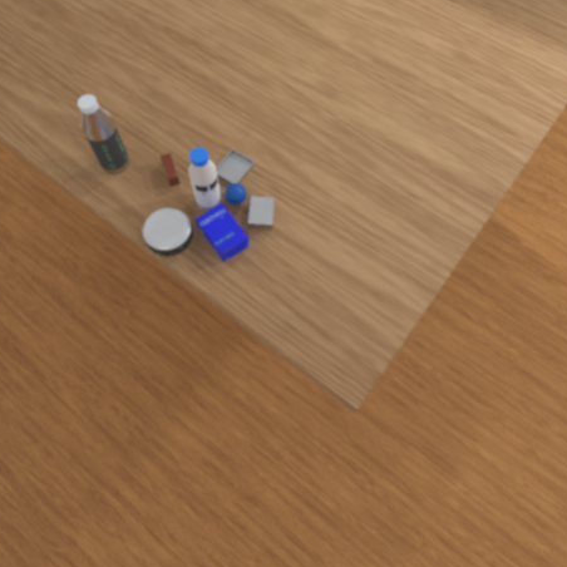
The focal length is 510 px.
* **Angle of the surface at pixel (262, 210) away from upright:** 90 deg
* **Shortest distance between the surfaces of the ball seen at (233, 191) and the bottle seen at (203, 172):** 0.9 cm
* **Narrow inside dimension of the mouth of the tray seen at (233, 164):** 5.1 cm
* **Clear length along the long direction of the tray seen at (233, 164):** 6.1 cm
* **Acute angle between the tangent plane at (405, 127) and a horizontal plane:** 0 deg
